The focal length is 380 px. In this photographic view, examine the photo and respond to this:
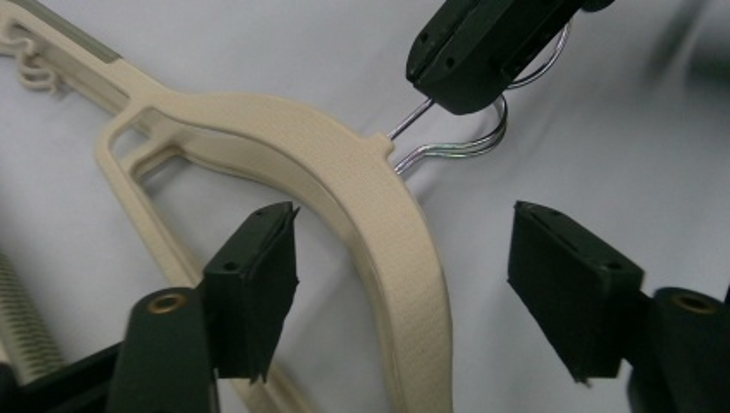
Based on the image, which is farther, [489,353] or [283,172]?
[283,172]

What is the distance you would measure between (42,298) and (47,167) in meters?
0.06

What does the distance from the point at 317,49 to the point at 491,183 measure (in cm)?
10.9

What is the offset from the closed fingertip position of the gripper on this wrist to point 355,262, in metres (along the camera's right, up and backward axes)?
(-0.013, -0.014, -0.027)

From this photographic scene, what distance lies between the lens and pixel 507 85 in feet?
0.35

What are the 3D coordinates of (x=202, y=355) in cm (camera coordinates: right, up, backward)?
(-2.3, -2.1, -5.3)

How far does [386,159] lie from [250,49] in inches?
4.85

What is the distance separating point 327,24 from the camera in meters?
0.20

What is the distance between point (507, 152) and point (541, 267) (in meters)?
0.09

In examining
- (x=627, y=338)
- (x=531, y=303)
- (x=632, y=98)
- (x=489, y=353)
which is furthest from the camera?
(x=632, y=98)

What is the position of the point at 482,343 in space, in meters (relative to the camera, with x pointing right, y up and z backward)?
(0.041, -0.048, -0.129)

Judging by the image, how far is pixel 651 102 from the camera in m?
0.18

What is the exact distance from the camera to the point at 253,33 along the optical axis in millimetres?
194

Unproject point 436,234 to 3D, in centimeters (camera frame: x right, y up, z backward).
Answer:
(2.8, -1.1, -14.7)

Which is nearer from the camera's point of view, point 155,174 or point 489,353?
point 489,353

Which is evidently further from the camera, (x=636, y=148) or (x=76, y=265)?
(x=636, y=148)

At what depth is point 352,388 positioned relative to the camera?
12.3cm

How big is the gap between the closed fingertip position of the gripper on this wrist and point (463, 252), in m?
0.04

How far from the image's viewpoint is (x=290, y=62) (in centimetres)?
18.5

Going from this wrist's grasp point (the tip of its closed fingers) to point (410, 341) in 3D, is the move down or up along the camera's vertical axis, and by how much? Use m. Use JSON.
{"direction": "down", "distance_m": 0.026}

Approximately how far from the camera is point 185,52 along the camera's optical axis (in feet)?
0.62

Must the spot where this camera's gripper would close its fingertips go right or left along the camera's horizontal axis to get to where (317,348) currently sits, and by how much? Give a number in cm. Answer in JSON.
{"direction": "left", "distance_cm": 2.6}

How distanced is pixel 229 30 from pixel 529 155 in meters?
0.16

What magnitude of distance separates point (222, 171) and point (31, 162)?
0.08 metres

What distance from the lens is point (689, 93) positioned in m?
0.18

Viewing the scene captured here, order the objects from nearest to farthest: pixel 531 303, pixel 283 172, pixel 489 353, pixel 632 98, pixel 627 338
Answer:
pixel 627 338 → pixel 531 303 → pixel 489 353 → pixel 283 172 → pixel 632 98

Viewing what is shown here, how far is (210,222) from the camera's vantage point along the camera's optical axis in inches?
5.81
